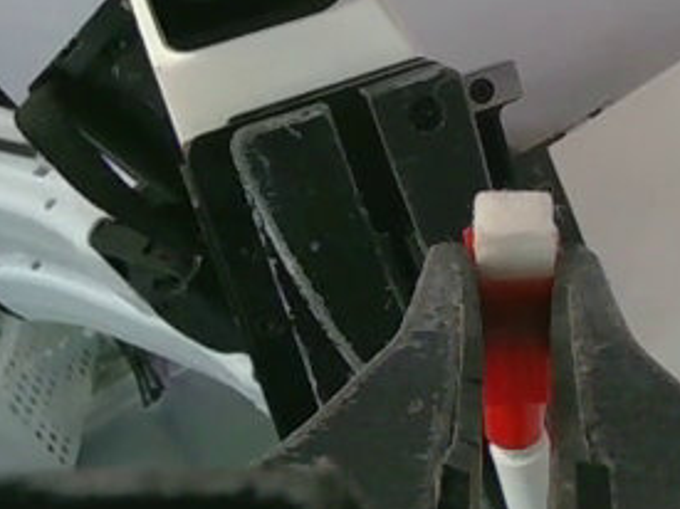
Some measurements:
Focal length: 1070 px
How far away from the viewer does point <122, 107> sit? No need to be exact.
12 in.
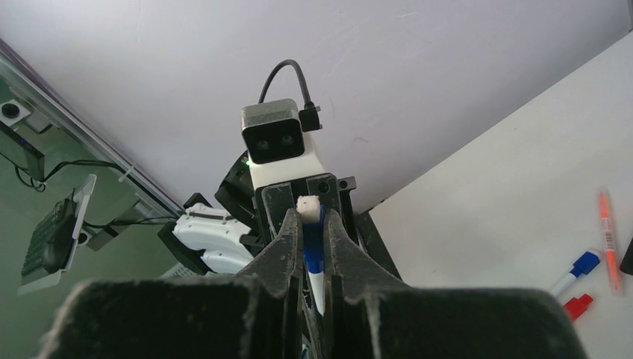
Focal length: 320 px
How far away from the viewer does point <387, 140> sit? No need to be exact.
28 in.
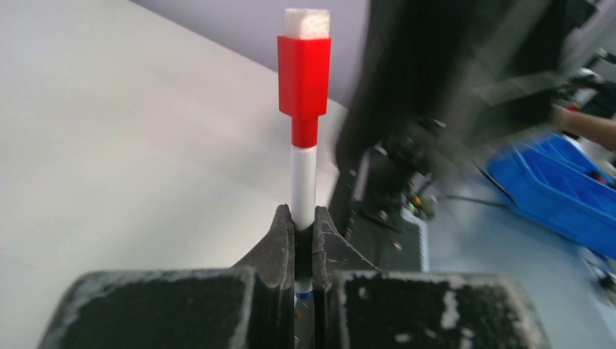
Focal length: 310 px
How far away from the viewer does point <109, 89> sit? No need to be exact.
19 in.
